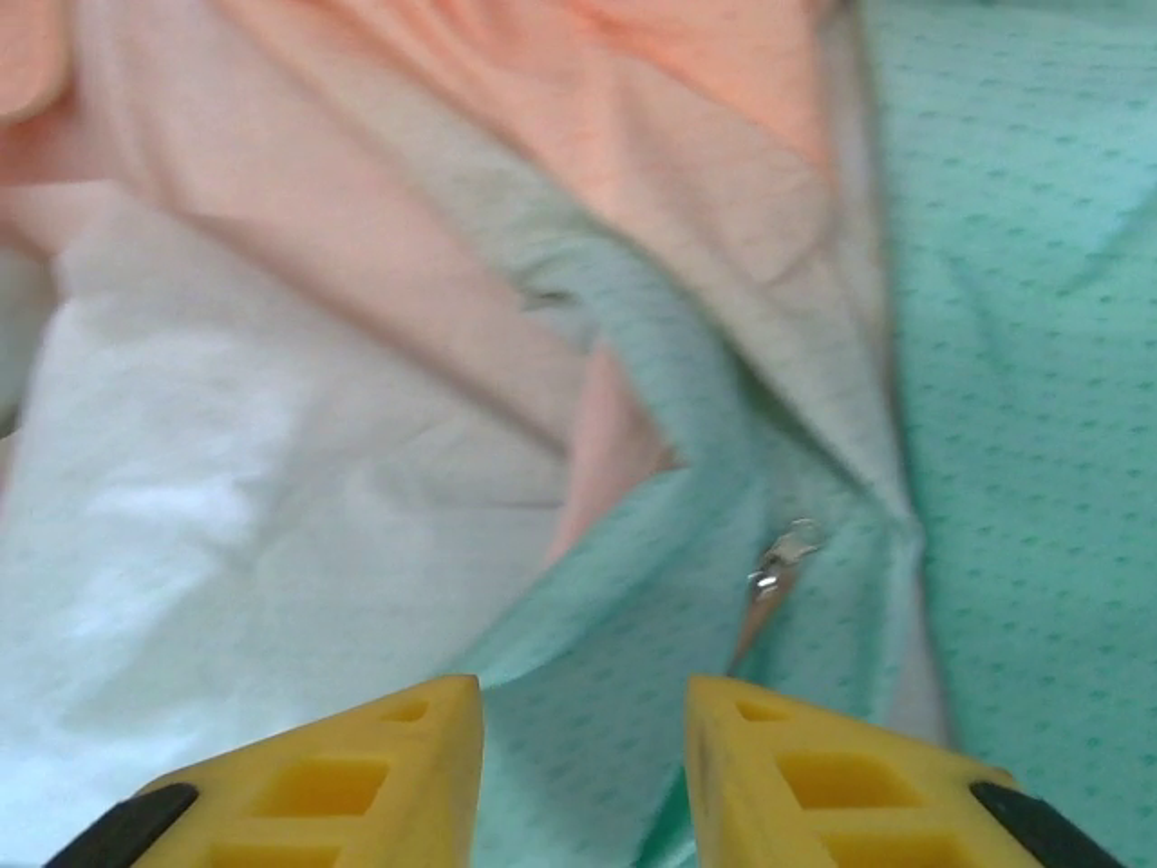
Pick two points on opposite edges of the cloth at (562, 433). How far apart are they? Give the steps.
Physical span ~ 19.5 cm
Edge pixels: (20, 433), (890, 433)
Span in pixels = 890 - 20 = 870 px
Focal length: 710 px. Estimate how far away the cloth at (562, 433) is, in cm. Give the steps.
Depth = focal length * physical span / span in pixels = 710 * 19.5 / 870 = 15.9 cm
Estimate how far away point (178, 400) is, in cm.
17.2
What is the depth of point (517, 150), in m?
0.16
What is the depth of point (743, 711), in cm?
8.0
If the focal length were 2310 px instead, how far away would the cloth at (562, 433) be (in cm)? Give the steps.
Depth = focal length * physical span / span in pixels = 2310 * 19.5 / 870 = 51.8 cm
